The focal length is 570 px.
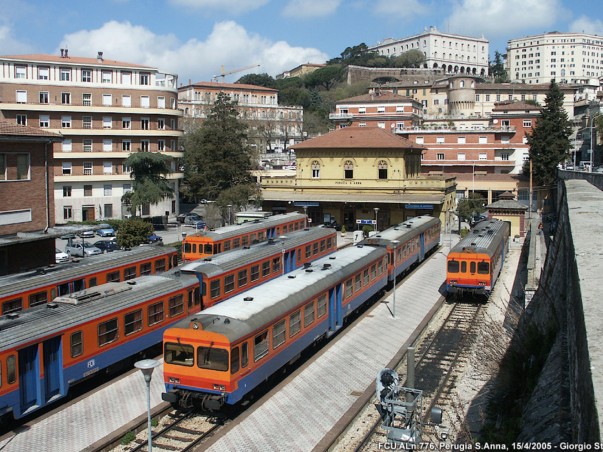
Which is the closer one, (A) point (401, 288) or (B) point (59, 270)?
(B) point (59, 270)

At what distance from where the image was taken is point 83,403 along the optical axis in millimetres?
13776

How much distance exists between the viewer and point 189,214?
55.1 meters

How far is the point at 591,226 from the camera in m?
14.5

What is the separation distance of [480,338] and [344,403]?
569 centimetres

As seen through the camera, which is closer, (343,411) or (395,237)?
(343,411)

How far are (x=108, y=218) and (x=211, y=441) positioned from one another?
42.4 metres

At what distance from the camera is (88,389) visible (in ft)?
48.1

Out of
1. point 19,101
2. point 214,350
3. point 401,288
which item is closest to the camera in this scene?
point 214,350

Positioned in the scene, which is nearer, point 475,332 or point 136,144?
point 475,332

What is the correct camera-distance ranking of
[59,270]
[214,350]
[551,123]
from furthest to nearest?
[551,123], [59,270], [214,350]

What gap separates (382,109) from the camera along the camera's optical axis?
77232mm

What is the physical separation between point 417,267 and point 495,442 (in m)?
22.2

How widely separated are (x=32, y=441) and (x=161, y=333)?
17.2 feet

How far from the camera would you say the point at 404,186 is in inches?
1831

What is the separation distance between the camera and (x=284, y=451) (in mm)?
11389

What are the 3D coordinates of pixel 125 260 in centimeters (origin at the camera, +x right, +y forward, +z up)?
(-652, 2104, -128)

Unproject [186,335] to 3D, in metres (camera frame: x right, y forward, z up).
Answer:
(-2.55, 12.62, -2.43)

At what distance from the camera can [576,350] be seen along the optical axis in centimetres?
786

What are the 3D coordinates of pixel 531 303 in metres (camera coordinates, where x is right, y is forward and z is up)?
(8.87, 22.00, -2.98)

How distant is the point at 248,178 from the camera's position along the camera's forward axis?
5086 centimetres

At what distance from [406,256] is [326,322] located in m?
12.0

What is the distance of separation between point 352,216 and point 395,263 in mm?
22079
